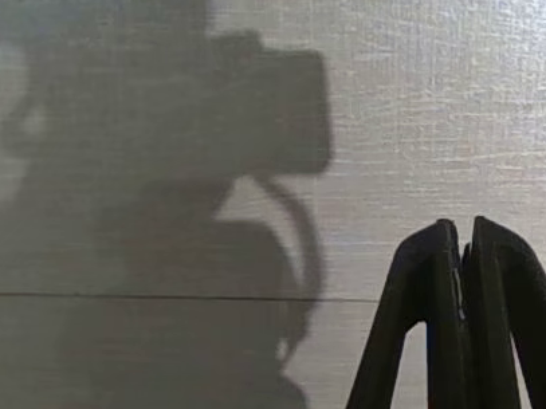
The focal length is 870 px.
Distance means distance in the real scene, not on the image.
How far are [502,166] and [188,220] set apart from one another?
0.526ft

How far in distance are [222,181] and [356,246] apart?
0.245ft

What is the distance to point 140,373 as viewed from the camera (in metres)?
0.487

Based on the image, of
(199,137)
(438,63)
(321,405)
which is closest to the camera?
(438,63)

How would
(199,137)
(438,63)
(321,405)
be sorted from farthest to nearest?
(321,405)
(199,137)
(438,63)

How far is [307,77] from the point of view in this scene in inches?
16.65

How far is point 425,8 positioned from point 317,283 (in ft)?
0.487

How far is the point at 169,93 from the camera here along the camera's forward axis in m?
0.435

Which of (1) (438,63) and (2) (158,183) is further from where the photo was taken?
(2) (158,183)

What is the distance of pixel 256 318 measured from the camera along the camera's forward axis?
0.466 metres

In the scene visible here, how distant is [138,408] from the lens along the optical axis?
49.5 centimetres

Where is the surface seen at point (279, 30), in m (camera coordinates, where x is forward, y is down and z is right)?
(0.418, -0.081, 0.005)

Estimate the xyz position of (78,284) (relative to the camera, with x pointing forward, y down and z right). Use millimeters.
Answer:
(475, 43, -101)

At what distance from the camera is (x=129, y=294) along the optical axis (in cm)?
47.2

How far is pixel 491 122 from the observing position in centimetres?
41.7

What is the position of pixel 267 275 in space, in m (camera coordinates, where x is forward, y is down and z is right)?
(0.458, 0.037, -0.002)

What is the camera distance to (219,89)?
0.431 meters

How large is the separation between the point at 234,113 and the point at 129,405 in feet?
0.589

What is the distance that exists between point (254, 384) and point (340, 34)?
0.194 meters

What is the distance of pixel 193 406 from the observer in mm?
490

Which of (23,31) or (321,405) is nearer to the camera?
(23,31)

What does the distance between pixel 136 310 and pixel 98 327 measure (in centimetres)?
2.4
